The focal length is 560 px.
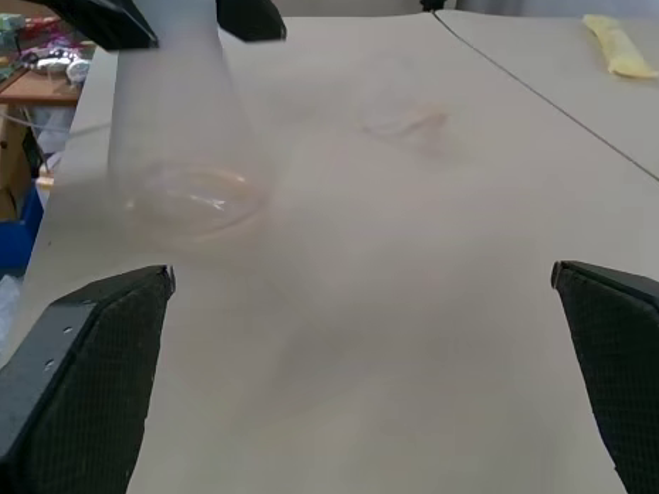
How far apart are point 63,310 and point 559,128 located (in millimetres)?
449

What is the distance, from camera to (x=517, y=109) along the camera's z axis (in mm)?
478

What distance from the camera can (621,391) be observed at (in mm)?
79

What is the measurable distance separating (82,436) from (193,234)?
249 millimetres

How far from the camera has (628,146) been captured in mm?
426

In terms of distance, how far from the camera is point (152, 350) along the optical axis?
0.091m

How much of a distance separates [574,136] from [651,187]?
0.084 m

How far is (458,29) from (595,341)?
68.6 centimetres

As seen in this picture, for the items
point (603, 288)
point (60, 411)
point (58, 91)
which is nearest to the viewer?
point (60, 411)

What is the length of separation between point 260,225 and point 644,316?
0.845ft

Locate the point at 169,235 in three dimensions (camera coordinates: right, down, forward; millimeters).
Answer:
(-88, -6, 307)

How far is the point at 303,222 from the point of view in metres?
0.320

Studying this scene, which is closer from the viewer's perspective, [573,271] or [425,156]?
[573,271]

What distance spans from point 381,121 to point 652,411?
0.390 metres

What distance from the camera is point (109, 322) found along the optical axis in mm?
75

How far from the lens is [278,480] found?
18.8 cm

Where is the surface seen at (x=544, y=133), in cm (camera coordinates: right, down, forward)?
(17.2, -9.1, 44.0)

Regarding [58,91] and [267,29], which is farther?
[58,91]

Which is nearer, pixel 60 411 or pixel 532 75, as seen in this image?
pixel 60 411

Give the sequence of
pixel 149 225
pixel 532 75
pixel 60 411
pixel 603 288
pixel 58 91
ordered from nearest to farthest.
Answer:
1. pixel 60 411
2. pixel 603 288
3. pixel 149 225
4. pixel 532 75
5. pixel 58 91

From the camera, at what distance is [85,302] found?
77 millimetres

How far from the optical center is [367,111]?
1.497 ft

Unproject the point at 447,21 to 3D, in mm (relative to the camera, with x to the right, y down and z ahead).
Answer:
(155, -297, 728)
